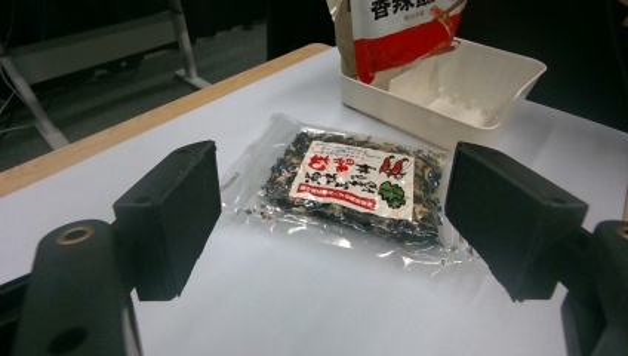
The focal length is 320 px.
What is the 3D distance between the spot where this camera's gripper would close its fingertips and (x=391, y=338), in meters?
0.190

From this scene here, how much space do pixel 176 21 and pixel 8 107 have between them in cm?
92.3

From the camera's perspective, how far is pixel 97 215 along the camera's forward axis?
31.6 centimetres

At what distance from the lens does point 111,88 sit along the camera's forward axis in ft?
6.012

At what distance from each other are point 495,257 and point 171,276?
0.084 m

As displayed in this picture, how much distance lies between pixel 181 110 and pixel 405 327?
1.345 ft

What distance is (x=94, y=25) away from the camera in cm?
172.2

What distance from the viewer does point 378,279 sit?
0.276 meters

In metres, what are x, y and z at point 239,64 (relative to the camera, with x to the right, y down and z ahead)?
(-0.501, -0.762, 2.146)

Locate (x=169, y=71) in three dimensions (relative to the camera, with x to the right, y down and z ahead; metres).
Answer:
(-0.908, -0.669, 2.011)

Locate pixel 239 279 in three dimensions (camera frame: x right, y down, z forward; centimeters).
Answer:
(-6.3, 8.5, 27.2)

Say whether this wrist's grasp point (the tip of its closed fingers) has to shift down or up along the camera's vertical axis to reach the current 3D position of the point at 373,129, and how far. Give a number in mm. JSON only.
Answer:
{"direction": "up", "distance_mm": 62}

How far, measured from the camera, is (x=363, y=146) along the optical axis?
0.382 m

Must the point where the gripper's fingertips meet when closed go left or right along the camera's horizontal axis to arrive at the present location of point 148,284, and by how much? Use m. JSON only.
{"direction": "left", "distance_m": 0.043}

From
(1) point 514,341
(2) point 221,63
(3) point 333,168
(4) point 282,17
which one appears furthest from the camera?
(2) point 221,63

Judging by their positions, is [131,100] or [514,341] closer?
[514,341]

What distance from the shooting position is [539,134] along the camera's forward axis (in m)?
0.452

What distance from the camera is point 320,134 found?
0.408 meters

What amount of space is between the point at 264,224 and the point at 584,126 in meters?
0.490

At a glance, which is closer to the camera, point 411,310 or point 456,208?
point 456,208

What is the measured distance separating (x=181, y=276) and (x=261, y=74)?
0.552 meters

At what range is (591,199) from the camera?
1.179ft

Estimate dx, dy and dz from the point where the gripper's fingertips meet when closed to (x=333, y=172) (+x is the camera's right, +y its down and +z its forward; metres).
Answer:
(0.016, -0.001, 0.235)

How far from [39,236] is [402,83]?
0.460 meters

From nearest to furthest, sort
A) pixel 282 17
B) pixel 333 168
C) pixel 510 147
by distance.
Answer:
pixel 333 168 → pixel 510 147 → pixel 282 17

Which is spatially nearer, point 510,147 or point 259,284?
point 259,284

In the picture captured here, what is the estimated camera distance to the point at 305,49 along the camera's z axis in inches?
27.11
